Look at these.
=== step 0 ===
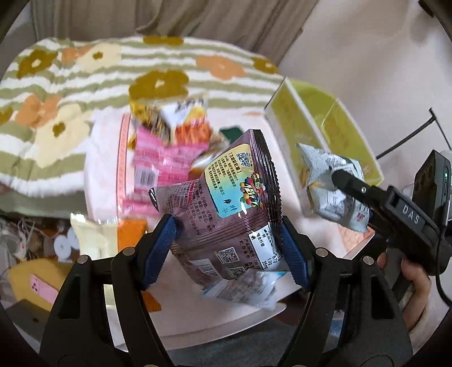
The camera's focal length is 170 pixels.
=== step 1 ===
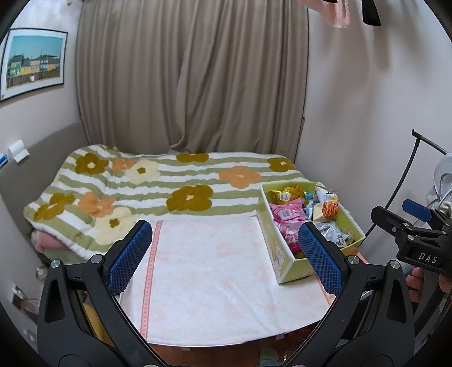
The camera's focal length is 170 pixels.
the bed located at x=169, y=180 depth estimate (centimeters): 113
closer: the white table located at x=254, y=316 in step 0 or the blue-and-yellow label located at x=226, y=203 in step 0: blue-and-yellow label
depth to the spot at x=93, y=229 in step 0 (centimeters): 15
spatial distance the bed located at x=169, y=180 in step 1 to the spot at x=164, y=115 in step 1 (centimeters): 67
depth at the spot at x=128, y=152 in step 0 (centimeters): 27
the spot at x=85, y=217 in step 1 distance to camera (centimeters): 66
